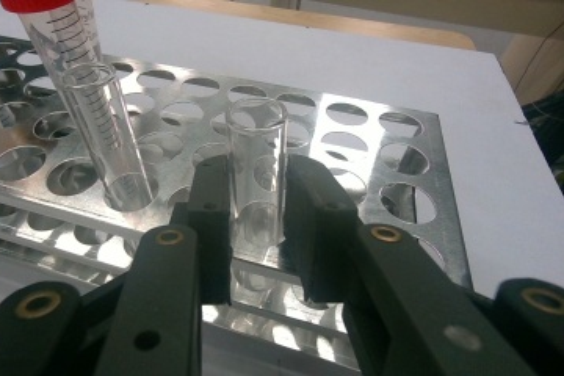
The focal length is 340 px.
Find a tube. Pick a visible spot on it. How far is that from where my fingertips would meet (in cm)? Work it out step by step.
Where the fingertips would meet: at (259, 214), depth: about 11.2 cm
Tube: at (91, 83), depth: about 10.1 cm
Ahead = object depth - fingertip depth = 10.1 - 11.2 = -1.1 cm
Right of the fingertips: about -5.1 cm
Down from the fingertips: about -4.0 cm
Distance = sqrt(ahead^2 + right^2 + down^2) = sqrt((-1.1)^2 + (-5.1)^2 + (-4.0)^2) = 6.6 cm
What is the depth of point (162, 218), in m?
0.11
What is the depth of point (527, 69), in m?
1.28
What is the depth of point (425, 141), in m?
0.14
